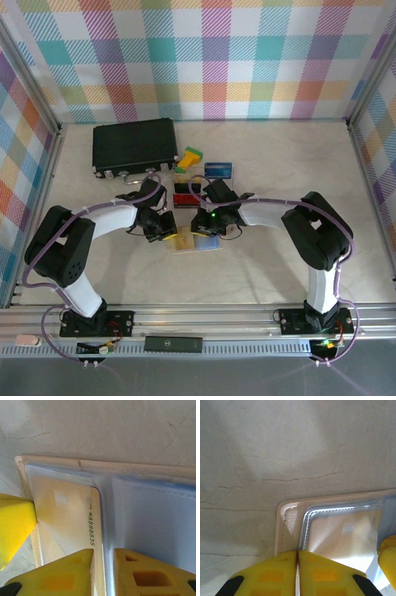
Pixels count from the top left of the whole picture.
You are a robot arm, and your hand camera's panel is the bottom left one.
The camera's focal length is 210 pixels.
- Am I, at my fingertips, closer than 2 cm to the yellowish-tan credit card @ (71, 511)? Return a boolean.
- false
